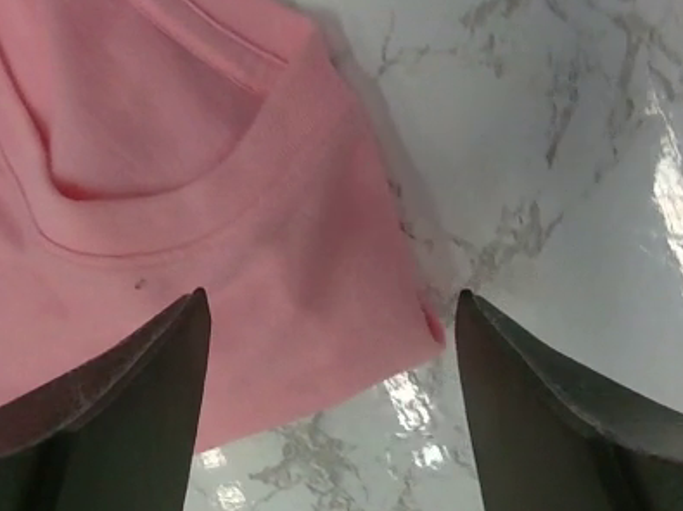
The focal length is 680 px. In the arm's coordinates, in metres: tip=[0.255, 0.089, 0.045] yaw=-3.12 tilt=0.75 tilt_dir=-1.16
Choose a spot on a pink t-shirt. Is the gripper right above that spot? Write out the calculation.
Pink t-shirt: at (56, 130)
Where the gripper would land: (369, 279)
Error right in the picture ≈ -0.085 m
Error up in the picture ≈ 0.038 m
Picture right, in the arm's axes = (cos(yaw), sin(yaw)) = (cos(-3.12), sin(-3.12)) = (-1.000, -0.022)
Picture up, in the arm's axes = (-sin(yaw), cos(yaw)) = (0.022, -1.000)
Move = error right * picture right + error up * picture up = -0.085 * (-1.000, -0.022) + 0.038 * (0.022, -1.000) = (0.086, -0.036) m
Goal = tip + move = (0.255, 0.089) + (0.086, -0.036) = (0.341, 0.053) m
Distance to move = sqrt(0.086^2 + (-0.036)^2) = 0.093 m
Lined up (within 0.02 m)? 0.093 >= 0.02, so no
